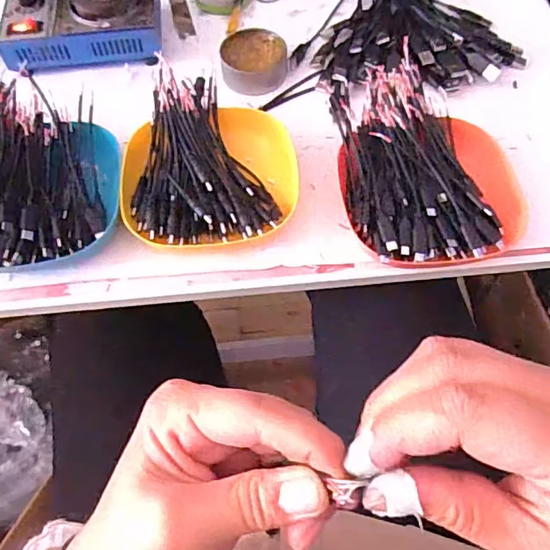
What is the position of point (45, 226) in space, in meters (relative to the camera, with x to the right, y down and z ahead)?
(-0.171, -0.037, 0.394)

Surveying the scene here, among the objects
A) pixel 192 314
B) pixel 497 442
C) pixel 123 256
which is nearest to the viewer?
pixel 497 442

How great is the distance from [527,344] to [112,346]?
1.506 ft

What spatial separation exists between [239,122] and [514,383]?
0.342 metres

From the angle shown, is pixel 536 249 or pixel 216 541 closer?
pixel 216 541

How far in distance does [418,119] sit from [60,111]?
0.299m

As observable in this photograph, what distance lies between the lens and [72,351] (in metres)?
0.553

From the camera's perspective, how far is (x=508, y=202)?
0.412 metres

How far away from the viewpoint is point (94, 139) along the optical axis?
0.448 meters

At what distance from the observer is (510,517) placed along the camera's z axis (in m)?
0.179

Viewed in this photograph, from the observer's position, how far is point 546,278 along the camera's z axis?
631mm

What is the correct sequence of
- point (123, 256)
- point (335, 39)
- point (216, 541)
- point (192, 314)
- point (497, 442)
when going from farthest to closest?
point (192, 314) > point (335, 39) > point (123, 256) > point (216, 541) > point (497, 442)

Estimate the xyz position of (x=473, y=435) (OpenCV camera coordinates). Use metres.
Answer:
(0.060, 0.049, 0.162)

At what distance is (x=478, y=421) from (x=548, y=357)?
47.4cm

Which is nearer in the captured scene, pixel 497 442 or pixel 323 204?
pixel 497 442

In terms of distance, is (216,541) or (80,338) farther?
(80,338)

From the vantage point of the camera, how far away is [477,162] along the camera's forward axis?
16.90 inches

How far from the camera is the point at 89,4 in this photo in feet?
1.618

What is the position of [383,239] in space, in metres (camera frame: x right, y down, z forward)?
(0.077, -0.026, 0.378)

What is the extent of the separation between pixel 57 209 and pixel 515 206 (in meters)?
0.354

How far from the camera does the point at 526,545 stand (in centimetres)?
17.7

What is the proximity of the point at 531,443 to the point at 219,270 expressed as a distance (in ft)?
0.895

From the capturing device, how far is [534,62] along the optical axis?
50.6cm
